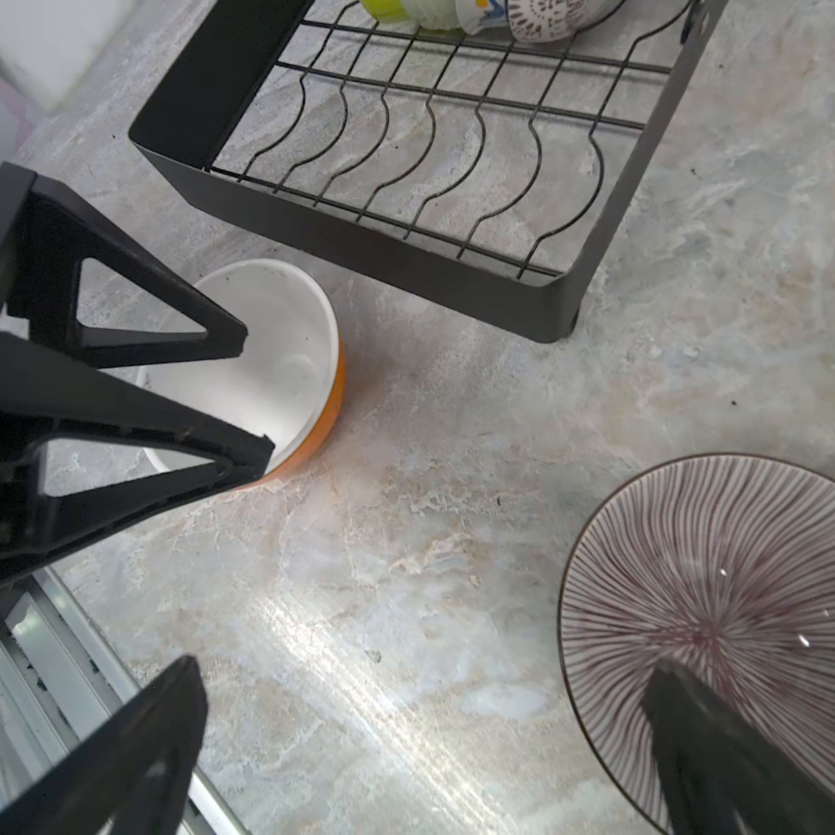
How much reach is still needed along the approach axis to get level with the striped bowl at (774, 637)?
That'd be 70 millimetres.

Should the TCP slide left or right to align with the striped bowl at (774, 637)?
That's right.

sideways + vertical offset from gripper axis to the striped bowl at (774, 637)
It's 137 millimetres right and 70 millimetres down in the gripper's frame.

